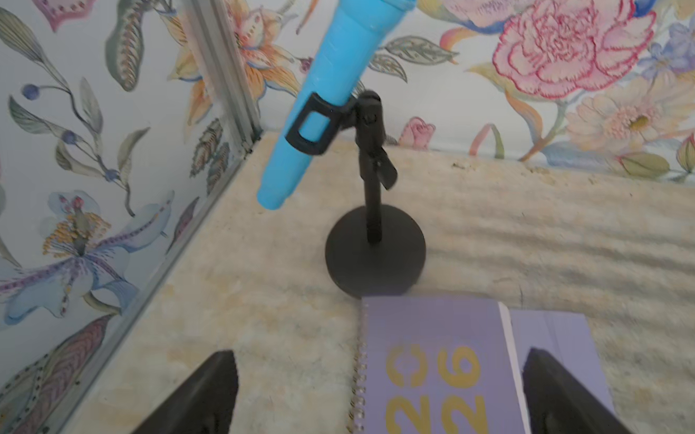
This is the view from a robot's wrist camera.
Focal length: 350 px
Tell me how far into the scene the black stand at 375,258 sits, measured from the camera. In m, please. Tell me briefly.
About 0.383 m.
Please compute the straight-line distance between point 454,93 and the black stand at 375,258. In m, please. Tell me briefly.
Around 0.236 m, point to point.
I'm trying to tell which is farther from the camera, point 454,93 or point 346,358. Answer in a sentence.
Point 454,93 is more distant.
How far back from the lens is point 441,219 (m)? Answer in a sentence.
That's 0.426 m.
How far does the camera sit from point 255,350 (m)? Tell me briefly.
Looks like 0.359 m.
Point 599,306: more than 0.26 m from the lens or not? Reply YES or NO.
YES
